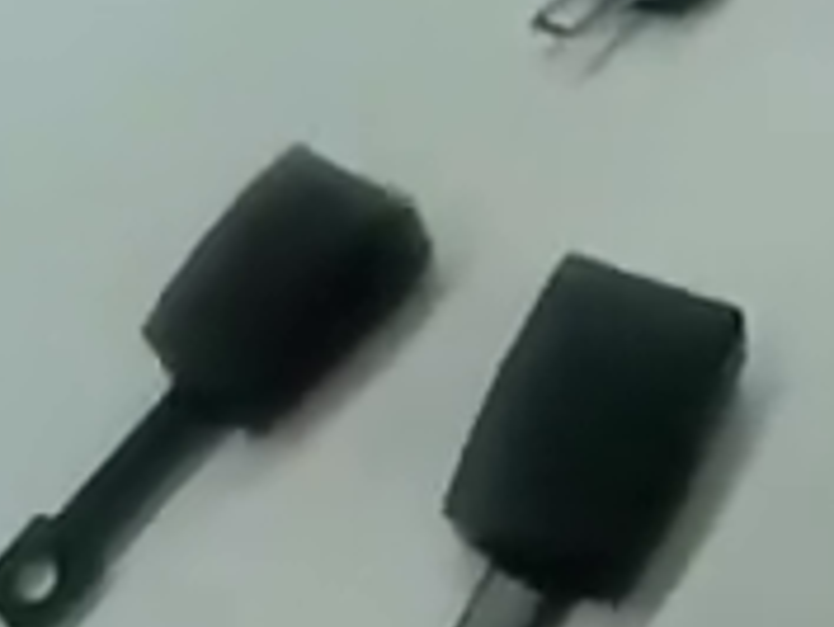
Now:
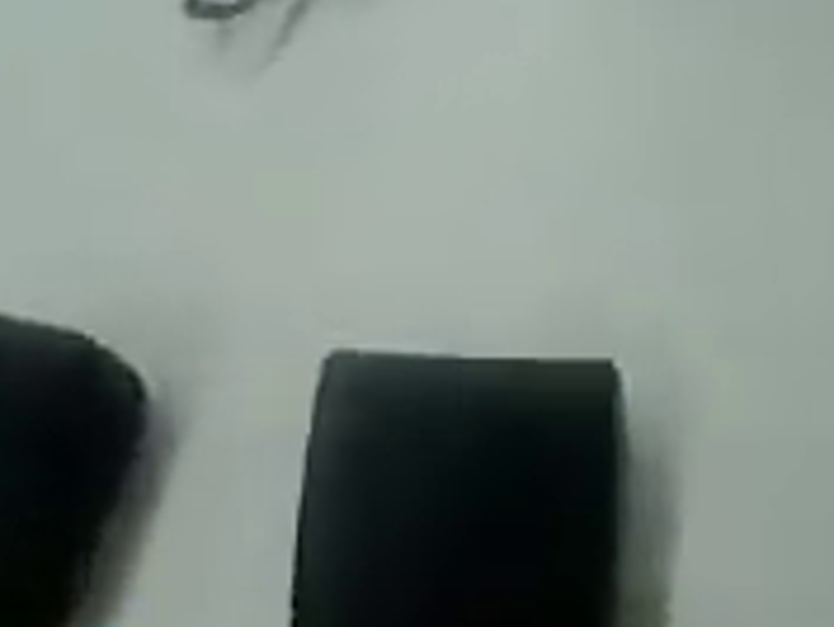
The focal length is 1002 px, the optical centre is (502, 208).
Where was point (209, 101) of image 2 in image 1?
[531, 88]
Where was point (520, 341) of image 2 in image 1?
[696, 301]
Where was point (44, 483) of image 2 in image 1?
[349, 280]
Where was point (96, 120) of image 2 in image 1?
[445, 77]
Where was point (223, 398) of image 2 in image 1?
[483, 278]
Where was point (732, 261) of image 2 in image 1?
out of view
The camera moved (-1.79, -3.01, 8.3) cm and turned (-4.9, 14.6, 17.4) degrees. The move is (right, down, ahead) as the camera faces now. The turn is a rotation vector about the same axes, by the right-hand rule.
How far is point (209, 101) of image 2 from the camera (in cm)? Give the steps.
In image 1: (531, 88)
Lens distortion: too large to triangulate
Estimated depth ≈ 23.9 cm
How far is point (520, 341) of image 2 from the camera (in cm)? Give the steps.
In image 1: (696, 301)
Lens distortion: small
Corrected for the turn = (696, 301) rotated by (4.9, -14.6, -17.4) degrees = (447, 192)
Parallax in y = 192 - 341 = -149 px
Pixels from centre = 192 - 208 = -16 px
Depth = (focal length × move down - pixels from centre × move ahead) / parallax = (1002 × (-3.01) - (-16) × 8.3) / (-149) = (-3016.02 - (-132.8)) / (-149) = -2883.22 / (-149) = 19.4 cm
